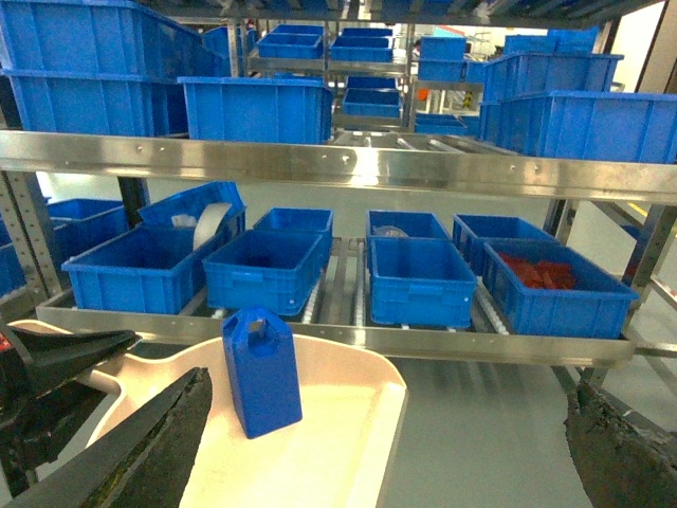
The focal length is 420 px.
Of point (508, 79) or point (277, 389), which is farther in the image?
point (508, 79)

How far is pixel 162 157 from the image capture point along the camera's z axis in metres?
1.057

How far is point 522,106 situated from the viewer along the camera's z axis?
1.232 metres

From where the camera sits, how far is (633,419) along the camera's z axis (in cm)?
8.6

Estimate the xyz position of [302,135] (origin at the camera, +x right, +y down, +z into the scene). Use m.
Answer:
(-0.109, -0.315, 1.046)

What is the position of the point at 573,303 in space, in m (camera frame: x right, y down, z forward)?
(0.692, 0.123, 1.277)

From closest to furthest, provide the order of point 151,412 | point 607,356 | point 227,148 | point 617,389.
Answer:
point 151,412
point 227,148
point 607,356
point 617,389

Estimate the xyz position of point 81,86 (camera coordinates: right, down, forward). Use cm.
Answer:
(-64.3, -43.1, 102.1)

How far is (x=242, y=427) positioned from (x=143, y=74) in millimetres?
1022

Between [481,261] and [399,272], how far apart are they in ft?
1.084

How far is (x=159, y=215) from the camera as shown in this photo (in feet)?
5.674

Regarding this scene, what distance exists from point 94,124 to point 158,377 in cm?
100.0

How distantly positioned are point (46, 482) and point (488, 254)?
1.676 metres

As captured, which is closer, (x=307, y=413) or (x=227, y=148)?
(x=307, y=413)

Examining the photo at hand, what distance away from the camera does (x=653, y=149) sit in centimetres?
103.9

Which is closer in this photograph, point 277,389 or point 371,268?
point 277,389

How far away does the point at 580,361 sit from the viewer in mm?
1309

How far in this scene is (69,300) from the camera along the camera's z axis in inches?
54.89

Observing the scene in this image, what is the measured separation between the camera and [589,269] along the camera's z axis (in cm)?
147.5

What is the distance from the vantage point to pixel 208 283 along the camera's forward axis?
1381 millimetres

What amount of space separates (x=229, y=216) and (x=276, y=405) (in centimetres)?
164.0

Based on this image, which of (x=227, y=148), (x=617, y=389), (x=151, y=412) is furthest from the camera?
(x=617, y=389)

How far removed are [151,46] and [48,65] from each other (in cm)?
24.1
